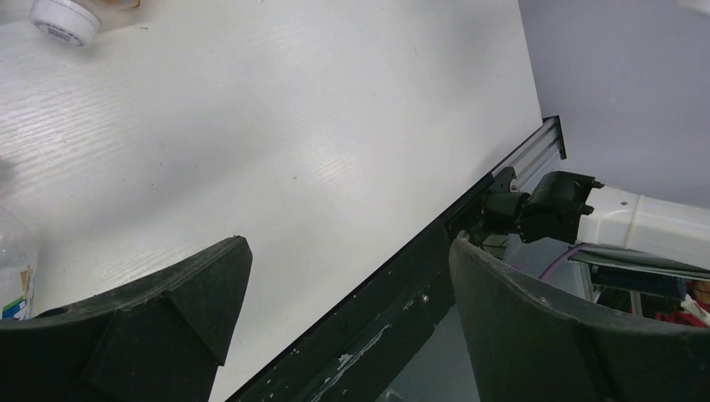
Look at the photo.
### Is my hand over to the right of the white cap located at (x=60, y=17)?
yes

### Moving the bottle located at (x=18, y=243) toward the white cap located at (x=60, y=17): up or down, as seen in the picture?
up

### Please indicate whether the robot's gripper is to the left or right of the bottle located at (x=18, y=243) in the image.
right

